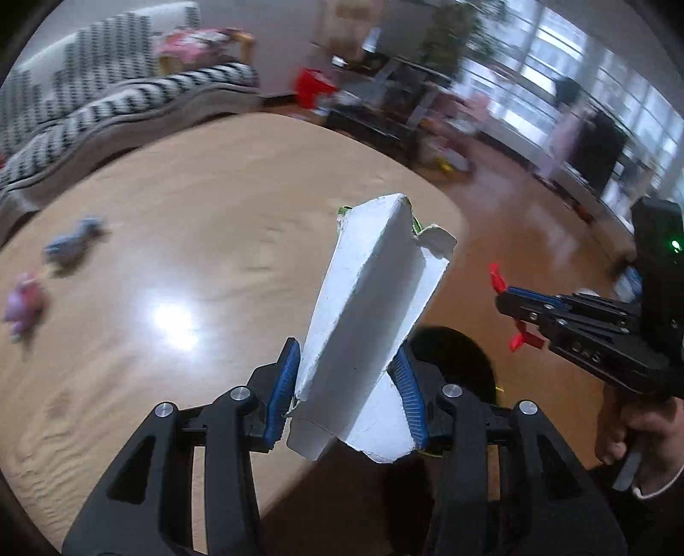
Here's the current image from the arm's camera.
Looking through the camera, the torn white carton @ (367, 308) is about 0.095 m away.
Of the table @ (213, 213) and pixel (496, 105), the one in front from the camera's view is the table @ (213, 213).
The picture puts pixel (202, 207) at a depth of 0.266 m.
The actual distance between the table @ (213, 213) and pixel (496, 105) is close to 3.493 m.
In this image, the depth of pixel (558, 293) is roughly 1.038 m.
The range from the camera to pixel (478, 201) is 1.392 m.
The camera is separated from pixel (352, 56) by 1.702 m.
